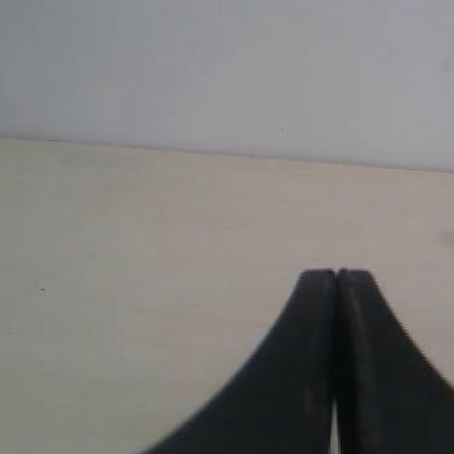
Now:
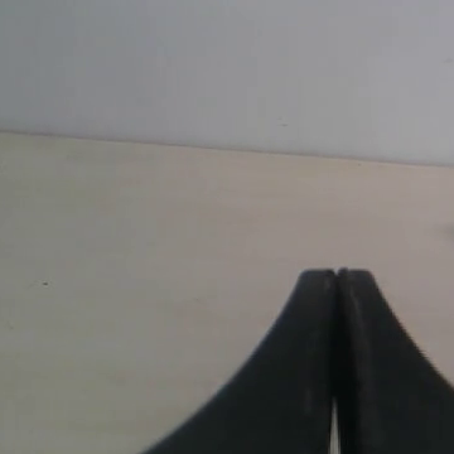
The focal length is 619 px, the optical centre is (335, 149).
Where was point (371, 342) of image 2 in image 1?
on the gripper
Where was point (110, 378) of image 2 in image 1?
[107, 385]
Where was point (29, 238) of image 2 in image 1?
[27, 243]
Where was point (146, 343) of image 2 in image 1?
[144, 349]
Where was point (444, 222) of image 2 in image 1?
[442, 228]
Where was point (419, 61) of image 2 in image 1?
[417, 66]
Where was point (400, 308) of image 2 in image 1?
[398, 314]
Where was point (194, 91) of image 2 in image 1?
[193, 96]
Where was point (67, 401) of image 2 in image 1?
[64, 407]
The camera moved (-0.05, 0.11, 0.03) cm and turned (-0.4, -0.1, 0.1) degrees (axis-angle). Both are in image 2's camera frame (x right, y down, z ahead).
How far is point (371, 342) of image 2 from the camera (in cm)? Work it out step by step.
In image 1: it moves with the camera, so can't triangulate
Depth by eye ≈ 8.8 cm
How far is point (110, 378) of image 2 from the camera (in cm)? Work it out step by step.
In image 1: (107, 385)
Lens distortion: small
With the camera's turn undone = (107, 385) rotated by (0.4, 0.1, -0.1) degrees = (109, 380)
Shift in y = 380 - 378 = 2 px, too small to triangulate
Depth by eye ≈ 38.4 cm
